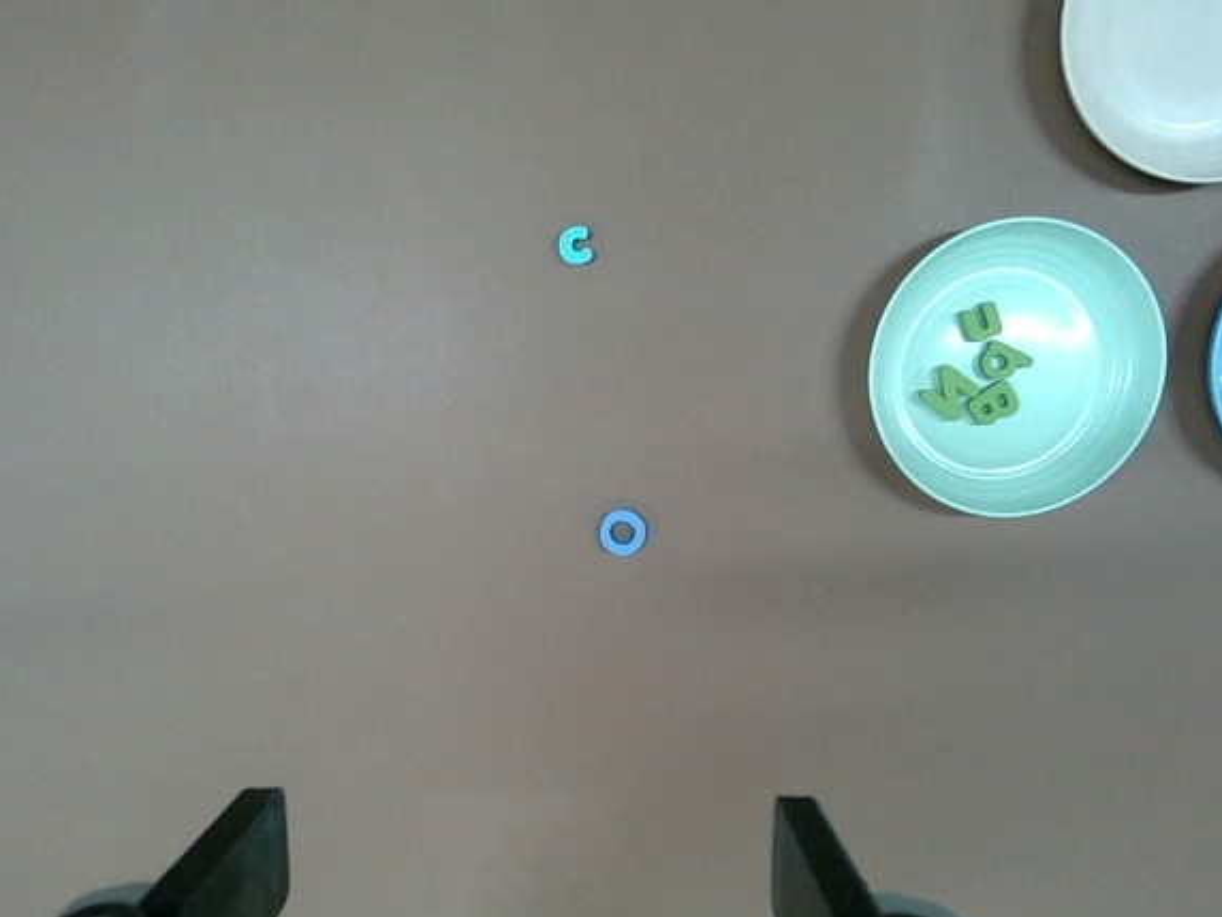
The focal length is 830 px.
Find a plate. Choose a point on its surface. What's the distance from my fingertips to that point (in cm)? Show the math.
Where the fingertips would meet: pixel (531, 835), depth ≈ 16.4 cm
Plate: pixel (1015, 379), depth ≈ 57.1 cm
Ahead = object depth - fingertip depth = 57.1 - 16.4 = 40.7 cm
Right of the fingertips ≈ 31.0 cm
Down from the fingertips ≈ -16.1 cm
Total distance = √(ahead² + right² + down²) = √(40.7² + 31.0² + (-16.1)²) = 53.6 cm
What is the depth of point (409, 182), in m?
0.564
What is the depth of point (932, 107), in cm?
54.8
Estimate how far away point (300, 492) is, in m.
0.602
